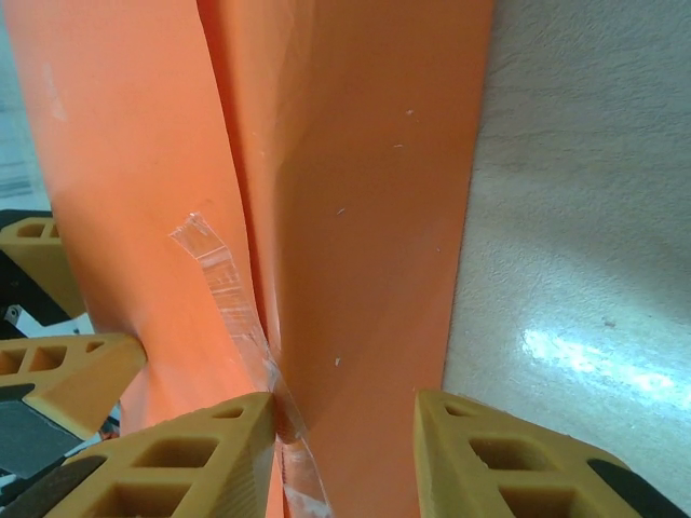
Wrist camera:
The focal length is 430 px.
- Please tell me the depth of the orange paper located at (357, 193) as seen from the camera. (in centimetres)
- The depth is 8.7 cm.
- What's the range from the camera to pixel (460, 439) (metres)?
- 0.069 m, roughly.
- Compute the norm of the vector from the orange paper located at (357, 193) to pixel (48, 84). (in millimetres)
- I get 122 mm.
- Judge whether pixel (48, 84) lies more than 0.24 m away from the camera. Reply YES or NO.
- NO
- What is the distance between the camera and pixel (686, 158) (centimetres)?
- Maybe 8.6 cm.
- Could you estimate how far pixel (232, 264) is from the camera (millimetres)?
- 88 mm, roughly.
